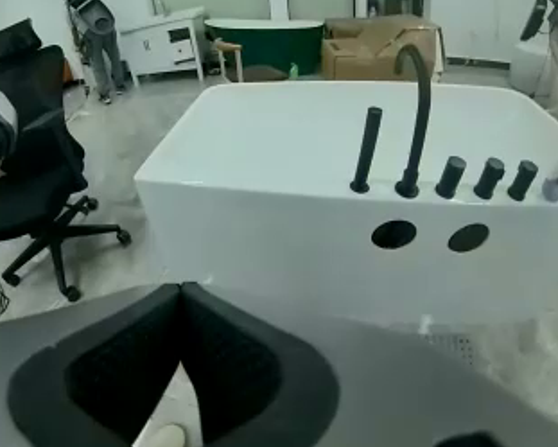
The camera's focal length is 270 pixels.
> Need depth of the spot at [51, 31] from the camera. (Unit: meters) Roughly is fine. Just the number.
2.3
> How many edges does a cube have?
Twelve edges.
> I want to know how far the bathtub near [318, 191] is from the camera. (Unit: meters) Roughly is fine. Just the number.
0.6
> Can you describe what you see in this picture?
A gripper's dark jaws are in the foreground, facing a white bathtub with black fixtures in a room that also holds an office chair, a white cabinet and a cardboard box.
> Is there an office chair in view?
Yes, on the left.
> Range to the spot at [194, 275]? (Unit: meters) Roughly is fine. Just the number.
1.0
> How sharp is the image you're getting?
It's somewhat soft and grainy, especially in the background.
